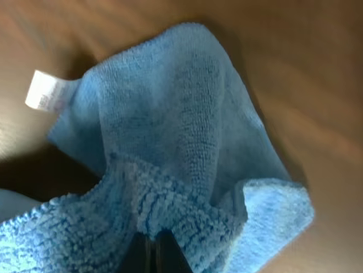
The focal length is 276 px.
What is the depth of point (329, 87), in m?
0.205
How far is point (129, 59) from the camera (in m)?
0.173
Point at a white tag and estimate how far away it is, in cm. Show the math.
Location: (43, 91)
Edges: (30, 88), (70, 98)
Span in pixels = √((70 - 30)² + (98 - 88)²) = 41 px
Real span ≈ 2.6 cm
Depth = focal length · real span / span in pixels = 276 · 2.6 / 41 = 17.5 cm
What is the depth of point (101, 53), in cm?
17.6
